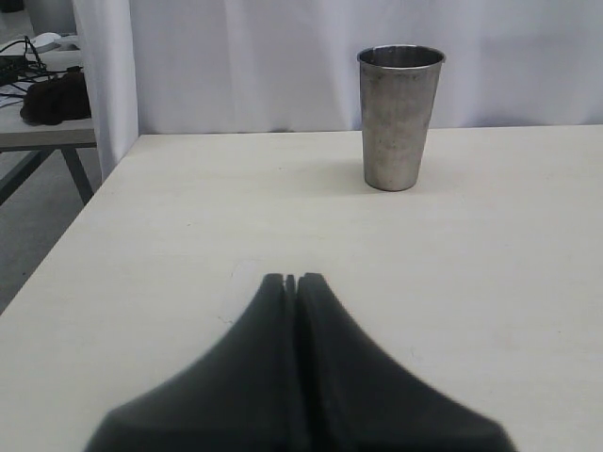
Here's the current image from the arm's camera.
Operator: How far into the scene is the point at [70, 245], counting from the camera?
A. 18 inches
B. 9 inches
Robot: A.
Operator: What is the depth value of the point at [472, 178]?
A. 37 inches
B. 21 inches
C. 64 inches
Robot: B.
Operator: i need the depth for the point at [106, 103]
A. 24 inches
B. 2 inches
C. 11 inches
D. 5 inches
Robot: A.
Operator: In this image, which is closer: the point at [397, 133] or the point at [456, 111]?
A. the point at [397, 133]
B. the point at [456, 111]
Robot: A.
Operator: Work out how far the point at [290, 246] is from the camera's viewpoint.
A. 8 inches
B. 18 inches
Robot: B.
